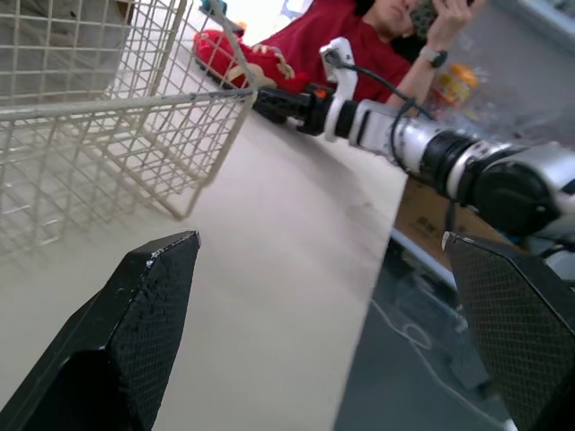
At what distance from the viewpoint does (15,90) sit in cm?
23.5

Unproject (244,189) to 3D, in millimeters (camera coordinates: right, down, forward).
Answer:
(-40, -23, 325)

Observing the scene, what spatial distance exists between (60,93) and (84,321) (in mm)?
232

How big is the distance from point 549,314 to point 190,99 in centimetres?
15.2

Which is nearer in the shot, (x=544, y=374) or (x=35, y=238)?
(x=544, y=374)

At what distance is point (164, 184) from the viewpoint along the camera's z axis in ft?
0.869

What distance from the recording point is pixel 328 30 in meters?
1.044

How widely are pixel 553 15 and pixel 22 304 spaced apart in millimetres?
1409

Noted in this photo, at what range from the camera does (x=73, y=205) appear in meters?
0.213

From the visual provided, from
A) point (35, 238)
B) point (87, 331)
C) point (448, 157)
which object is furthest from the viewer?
point (448, 157)

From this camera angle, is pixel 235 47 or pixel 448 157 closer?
pixel 235 47

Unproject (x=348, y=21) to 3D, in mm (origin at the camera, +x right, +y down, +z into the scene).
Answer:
(178, -578, 1043)

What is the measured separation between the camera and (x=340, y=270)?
0.316 m

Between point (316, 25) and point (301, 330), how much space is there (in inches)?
40.52

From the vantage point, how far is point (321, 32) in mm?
1044

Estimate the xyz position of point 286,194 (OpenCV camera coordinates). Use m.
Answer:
(-0.002, -0.021, 0.359)

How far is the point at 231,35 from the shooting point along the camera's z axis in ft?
0.660

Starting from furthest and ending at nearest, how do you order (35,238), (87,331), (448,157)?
(448,157)
(35,238)
(87,331)

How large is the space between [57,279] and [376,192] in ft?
1.305

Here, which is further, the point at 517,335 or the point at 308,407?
the point at 308,407

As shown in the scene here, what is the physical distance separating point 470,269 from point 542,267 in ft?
0.060

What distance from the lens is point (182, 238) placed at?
0.291ft

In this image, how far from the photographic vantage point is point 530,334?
0.067 meters
